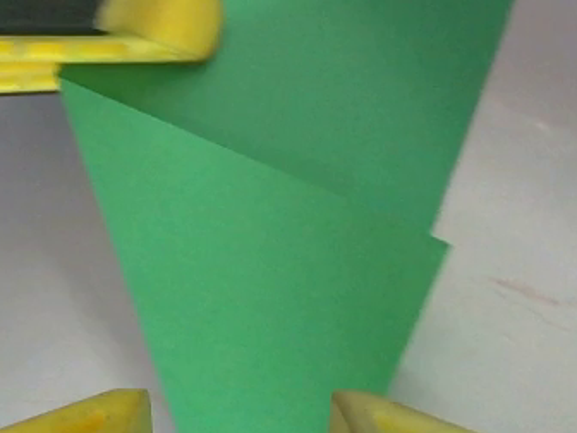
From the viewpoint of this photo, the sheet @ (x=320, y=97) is 18.4 centimeters away.
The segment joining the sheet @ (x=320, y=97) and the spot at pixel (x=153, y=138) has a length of 5.0 centimeters.
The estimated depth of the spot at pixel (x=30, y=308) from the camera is 19.4 centimeters.
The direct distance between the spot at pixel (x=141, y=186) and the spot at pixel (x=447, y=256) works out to 7.7 centimeters.
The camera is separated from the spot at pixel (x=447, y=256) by 17.0 centimeters.
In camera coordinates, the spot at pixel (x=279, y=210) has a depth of 16.2 centimeters.
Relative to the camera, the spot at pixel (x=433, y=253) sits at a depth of 16.6 centimeters.
